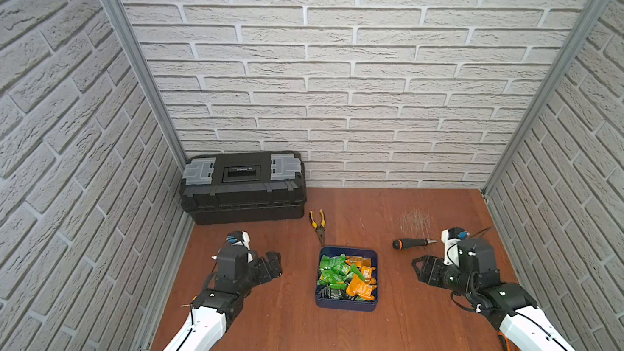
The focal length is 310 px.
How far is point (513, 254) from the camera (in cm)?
110.8
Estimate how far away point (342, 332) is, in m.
0.875
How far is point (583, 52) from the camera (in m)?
0.820
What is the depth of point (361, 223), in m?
1.125
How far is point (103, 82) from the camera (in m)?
0.753
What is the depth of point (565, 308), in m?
0.870
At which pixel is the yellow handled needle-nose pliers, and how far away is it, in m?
(320, 229), 1.092 m
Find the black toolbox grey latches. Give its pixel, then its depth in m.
(247, 187), 0.996 m
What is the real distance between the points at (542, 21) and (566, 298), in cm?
75.0
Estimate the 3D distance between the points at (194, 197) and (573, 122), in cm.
113.0
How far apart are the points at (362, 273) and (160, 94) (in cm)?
84.1
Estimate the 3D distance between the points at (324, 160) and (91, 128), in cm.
70.5
